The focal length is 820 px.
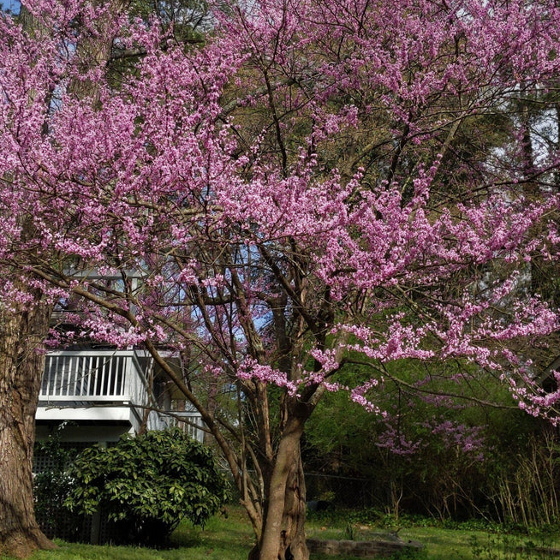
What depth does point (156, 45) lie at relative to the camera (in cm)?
777

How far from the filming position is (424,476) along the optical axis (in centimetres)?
1433

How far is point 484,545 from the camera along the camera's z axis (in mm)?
10316

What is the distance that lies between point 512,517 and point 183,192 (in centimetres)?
669

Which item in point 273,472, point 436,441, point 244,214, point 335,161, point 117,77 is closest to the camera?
point 244,214

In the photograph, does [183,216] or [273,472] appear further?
[273,472]

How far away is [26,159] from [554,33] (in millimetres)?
5452

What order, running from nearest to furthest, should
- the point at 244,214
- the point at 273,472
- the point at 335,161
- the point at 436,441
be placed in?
the point at 244,214
the point at 273,472
the point at 335,161
the point at 436,441

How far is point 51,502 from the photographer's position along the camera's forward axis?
1244cm

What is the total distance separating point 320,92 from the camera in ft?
25.3

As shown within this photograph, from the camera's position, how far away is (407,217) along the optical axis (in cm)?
580

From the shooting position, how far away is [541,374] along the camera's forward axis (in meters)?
15.1

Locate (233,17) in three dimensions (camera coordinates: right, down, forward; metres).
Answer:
(-0.45, -2.53, 7.77)

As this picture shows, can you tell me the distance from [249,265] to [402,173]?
308 centimetres

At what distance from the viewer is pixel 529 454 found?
13.9 m

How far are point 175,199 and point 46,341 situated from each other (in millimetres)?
3725

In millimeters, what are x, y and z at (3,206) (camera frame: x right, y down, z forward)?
(-2008, -533, 5924)

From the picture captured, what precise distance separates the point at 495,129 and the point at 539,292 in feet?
7.66

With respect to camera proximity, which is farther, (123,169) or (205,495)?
(205,495)

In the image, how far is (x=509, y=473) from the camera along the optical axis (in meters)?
13.5

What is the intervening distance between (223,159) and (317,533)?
8550 millimetres

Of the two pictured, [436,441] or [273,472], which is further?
[436,441]

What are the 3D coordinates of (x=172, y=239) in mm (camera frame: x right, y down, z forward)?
(-746, -284, 5689)
